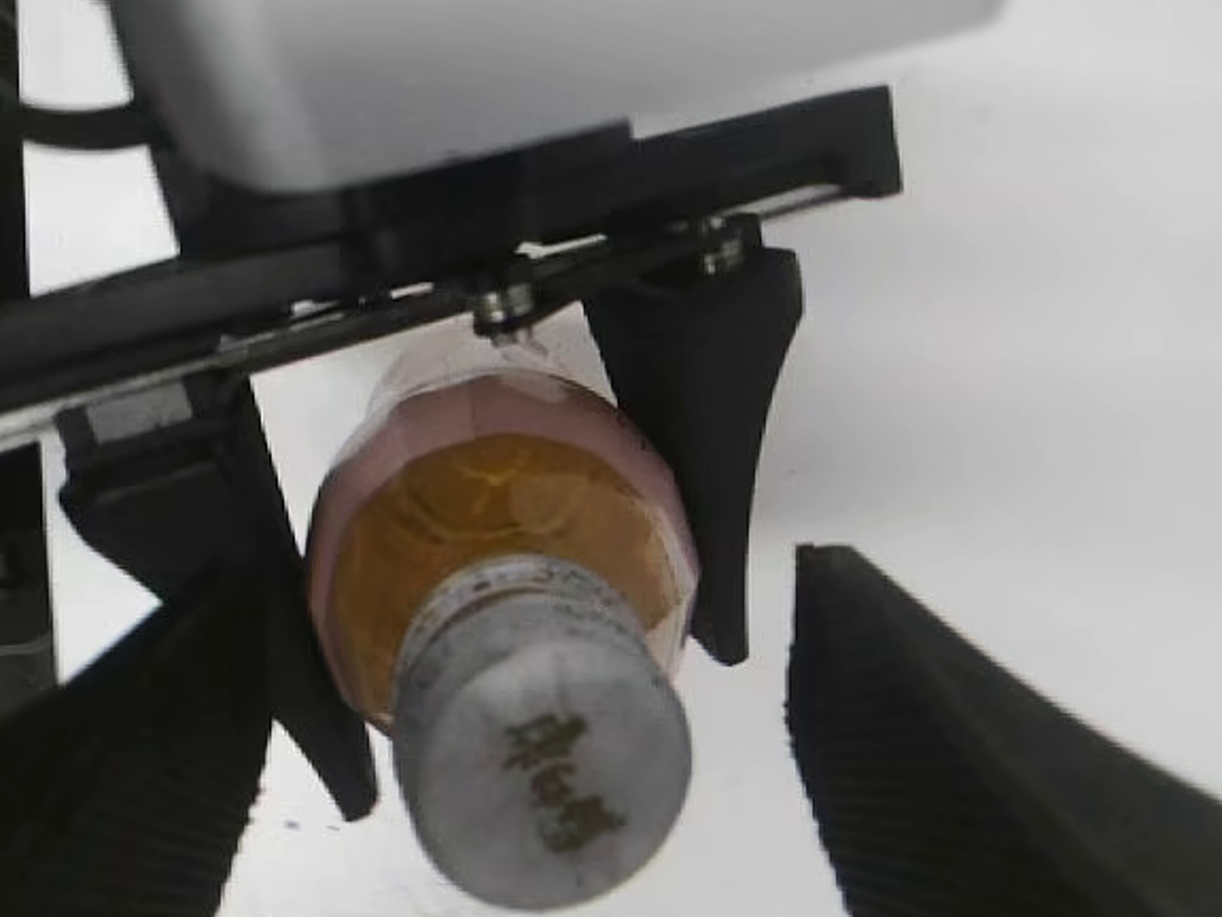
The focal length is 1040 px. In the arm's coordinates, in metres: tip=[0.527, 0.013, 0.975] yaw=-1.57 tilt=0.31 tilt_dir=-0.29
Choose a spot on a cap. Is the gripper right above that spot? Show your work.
Cap: pixel (537, 763)
Going straight down, the gripper lands at: (538, 631)
Offset right in the image ≈ -0.002 m
Offset up in the image ≈ -0.005 m
Image right, in the arm's axes = (cos(yaw), sin(yaw)) = (cos(-1.57), sin(-1.57)) = (0.001, -1.000)
Image up, in the arm's axes = (-sin(yaw), cos(yaw)) = (1.000, 0.001)
Move = offset right × image right + offset up × image up = -0.002 × (0.001, -1.000) + (-0.005) × (1.000, 0.001) = (-0.005, 0.002) m
Goal = tip + move = (0.527, 0.013) + (-0.005, 0.002) = (0.522, 0.015) m
Length of the move = √((-0.005)² + 0.002²) = 0.005 m
Lined up (within 0.02 m)? 0.005 < 0.02, so yes
